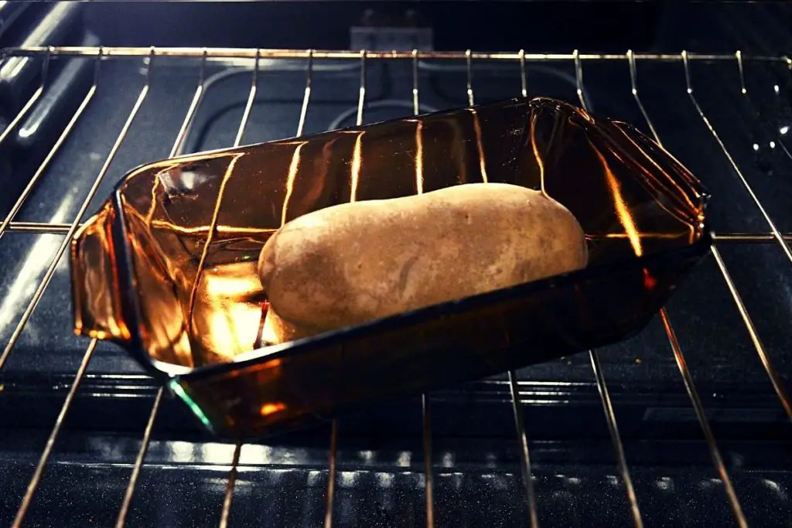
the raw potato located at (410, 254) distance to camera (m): 0.43
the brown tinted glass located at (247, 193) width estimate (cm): 11
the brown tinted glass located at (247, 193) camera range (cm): 47
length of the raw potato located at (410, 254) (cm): 13
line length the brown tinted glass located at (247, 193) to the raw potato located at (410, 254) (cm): 9
